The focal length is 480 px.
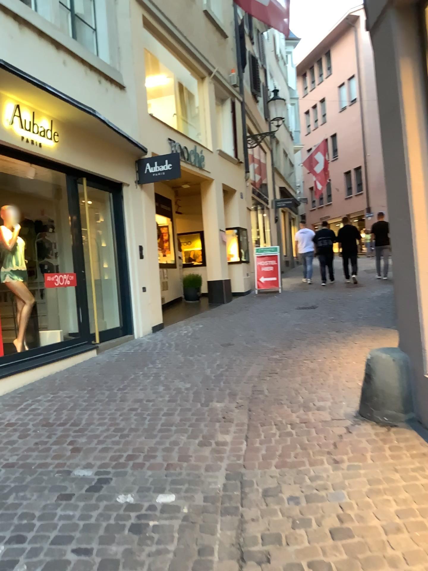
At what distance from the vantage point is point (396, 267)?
3.18m

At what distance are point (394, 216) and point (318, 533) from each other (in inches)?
76.7

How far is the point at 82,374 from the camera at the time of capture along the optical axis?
15.9 ft

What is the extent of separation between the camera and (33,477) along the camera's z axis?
2.73m

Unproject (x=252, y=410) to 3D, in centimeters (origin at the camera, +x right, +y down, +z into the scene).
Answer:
(29, 98, 358)

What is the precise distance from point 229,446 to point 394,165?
6.73 feet

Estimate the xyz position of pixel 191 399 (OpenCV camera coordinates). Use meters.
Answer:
(-0.18, 0.99, 3.93)

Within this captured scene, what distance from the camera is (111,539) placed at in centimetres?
209

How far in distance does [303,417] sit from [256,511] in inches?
45.8

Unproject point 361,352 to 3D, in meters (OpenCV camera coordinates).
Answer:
(1.50, 0.74, 4.84)

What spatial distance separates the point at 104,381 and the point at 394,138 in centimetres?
326

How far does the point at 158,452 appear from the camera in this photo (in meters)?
2.98

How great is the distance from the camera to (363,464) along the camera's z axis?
260 cm

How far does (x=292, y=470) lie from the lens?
262cm

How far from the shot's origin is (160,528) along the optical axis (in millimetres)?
2166

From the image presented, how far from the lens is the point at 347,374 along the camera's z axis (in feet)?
13.7

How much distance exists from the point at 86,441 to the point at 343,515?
177 cm

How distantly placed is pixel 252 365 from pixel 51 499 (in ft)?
8.73
